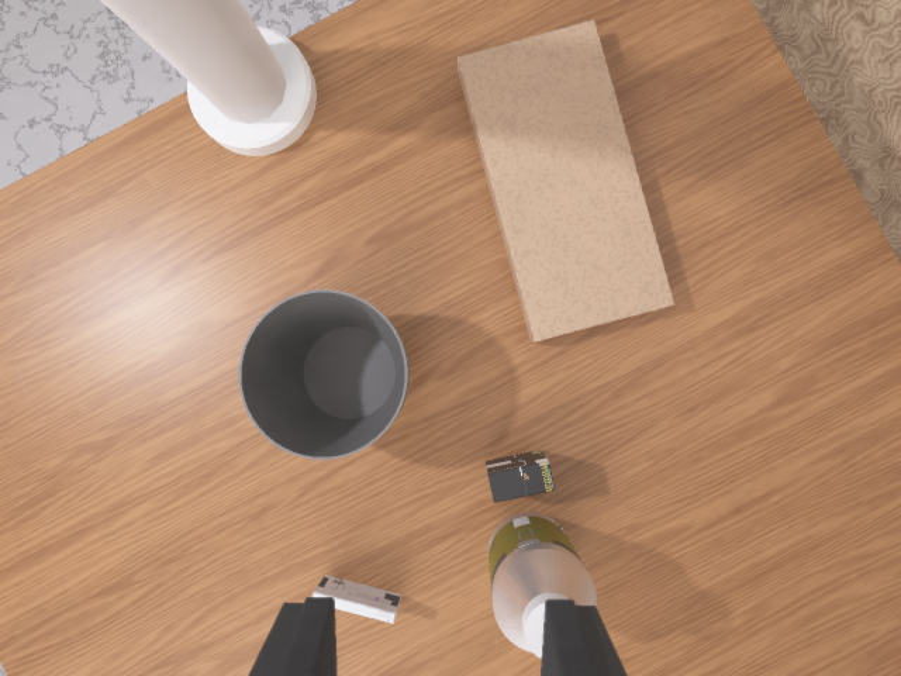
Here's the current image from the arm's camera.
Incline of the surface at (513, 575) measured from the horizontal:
59°
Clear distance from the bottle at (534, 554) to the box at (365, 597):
6.6 centimetres
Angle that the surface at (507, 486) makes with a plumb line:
90°
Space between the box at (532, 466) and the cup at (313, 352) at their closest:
6.8 centimetres
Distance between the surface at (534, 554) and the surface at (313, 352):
20.9 centimetres
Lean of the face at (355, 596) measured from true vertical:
1°
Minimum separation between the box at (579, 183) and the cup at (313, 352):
8.8 centimetres
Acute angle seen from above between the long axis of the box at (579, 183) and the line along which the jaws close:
74°
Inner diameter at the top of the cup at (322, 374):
9.7 centimetres
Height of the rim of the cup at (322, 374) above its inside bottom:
8.5 centimetres
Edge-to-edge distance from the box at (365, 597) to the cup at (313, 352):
10.0 centimetres
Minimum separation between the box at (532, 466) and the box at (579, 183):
7.7 centimetres
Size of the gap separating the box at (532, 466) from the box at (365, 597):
10.0 centimetres
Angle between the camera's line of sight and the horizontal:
87°
